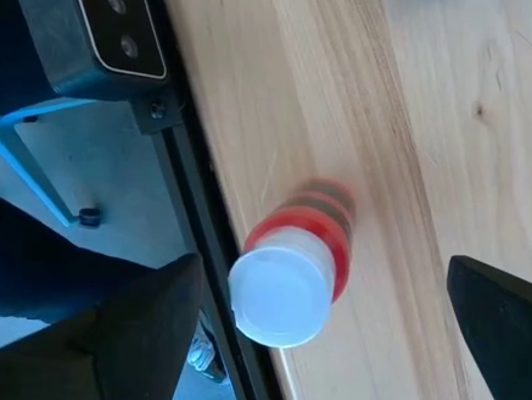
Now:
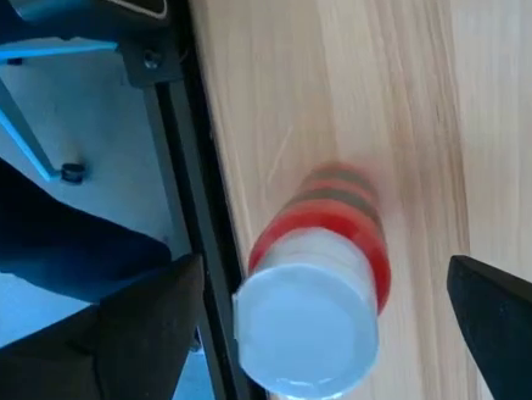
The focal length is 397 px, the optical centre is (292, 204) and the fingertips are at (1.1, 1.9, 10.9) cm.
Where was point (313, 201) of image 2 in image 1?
[291, 208]
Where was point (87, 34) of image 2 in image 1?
[103, 98]
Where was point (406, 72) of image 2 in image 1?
[363, 100]
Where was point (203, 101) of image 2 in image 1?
[202, 139]
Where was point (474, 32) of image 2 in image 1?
[414, 63]
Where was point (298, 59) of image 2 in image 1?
[276, 97]
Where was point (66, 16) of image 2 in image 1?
[90, 88]
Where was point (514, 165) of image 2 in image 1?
[462, 167]
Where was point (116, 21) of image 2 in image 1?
[127, 87]
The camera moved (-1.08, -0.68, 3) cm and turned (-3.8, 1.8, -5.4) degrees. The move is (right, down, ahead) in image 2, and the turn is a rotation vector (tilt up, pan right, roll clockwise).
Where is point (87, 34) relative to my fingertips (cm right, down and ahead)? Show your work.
Match in image 1: (103, 98)
Lens distortion: small
With the camera's turn undone = (103, 98) rotated by (3.8, -1.8, 5.4) degrees = (96, 49)
Parallax in y = 49 - 34 = 15 px
Pixels from centre = 49 - 204 = -155 px
Depth = (focal length * move down - pixels from centre * move ahead) / parallax = (397 * (-0.68) - (-155) * 3) / 15 = (-269.96 - (-465)) / 15 = 195.04 / 15 = 13.0 cm
Right of the camera = (x - centre x) * depth / focal length = (87 - 292) * 13.0 / 397 = -6.7 cm
Down from the camera = (y - centre y) * depth / focal length = (34 - 204) * 13.0 / 397 = -5.6 cm
Offset = (right, down, depth) - fingertips = (-6.7, -5.6, 13.0) - (1.1, 1.9, 10.9) = (-7.8, -7.5, 2.1) cm
Between the fingers? no
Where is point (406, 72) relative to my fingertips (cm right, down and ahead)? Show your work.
Match in image 1: (363, 100)
Lens distortion: small
With the camera's turn undone = (363, 100) rotated by (3.8, -1.8, 5.4) degrees = (362, 79)
Parallax in x = 362 - 406 = -44 px
Pixels from centre = 362 - 292 = 70 px
Depth = (focal length * move right - pixels from centre * move ahead) / parallax = (397 * (-1.08) - 70 * 3) / (-44) = (-428.76 - 210) / (-44) = -638.76 / (-44) = 14.5 cm
Right of the camera = (x - centre x) * depth / focal length = (406 - 292) * 14.5 / 397 = 4.2 cm
Down from the camera = (y - centre y) * depth / focal length = (72 - 204) * 14.5 / 397 = -4.8 cm
Offset = (right, down, depth) - fingertips = (4.2, -4.8, 14.5) - (1.1, 1.9, 10.9) = (3.1, -6.7, 3.6) cm
Between the fingers? no
